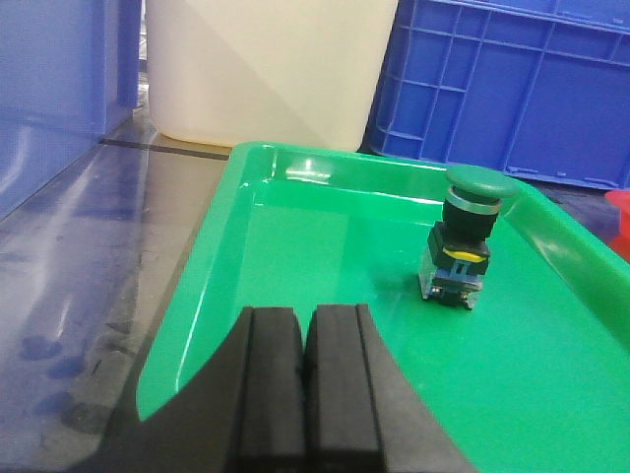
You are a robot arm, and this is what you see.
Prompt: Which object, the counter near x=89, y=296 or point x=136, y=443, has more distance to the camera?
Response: The counter near x=89, y=296

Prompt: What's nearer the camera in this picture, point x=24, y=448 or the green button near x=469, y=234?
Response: Point x=24, y=448

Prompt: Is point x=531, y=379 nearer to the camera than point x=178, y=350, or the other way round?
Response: Point x=178, y=350

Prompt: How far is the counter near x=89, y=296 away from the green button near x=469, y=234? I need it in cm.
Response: 19.9 cm

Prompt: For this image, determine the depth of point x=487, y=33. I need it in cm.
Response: 46.9 cm

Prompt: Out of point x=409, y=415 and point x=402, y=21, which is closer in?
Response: Point x=409, y=415

